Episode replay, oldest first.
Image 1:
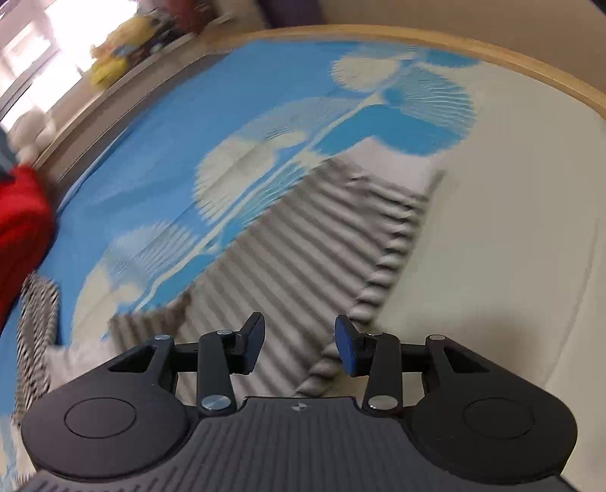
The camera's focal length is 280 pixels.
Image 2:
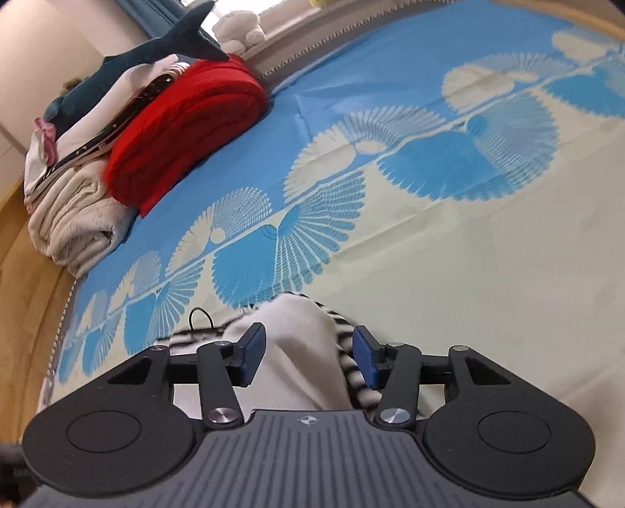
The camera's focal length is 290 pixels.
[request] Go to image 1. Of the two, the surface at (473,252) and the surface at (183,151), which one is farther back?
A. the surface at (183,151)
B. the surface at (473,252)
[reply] A
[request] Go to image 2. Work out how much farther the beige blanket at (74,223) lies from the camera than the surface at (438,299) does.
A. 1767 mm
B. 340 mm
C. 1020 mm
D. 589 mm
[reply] D
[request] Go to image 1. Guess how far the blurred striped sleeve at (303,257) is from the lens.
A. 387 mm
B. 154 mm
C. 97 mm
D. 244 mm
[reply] D
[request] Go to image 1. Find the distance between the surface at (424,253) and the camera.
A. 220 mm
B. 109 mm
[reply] A
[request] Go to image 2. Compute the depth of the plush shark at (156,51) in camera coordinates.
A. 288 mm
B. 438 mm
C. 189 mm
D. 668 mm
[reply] D
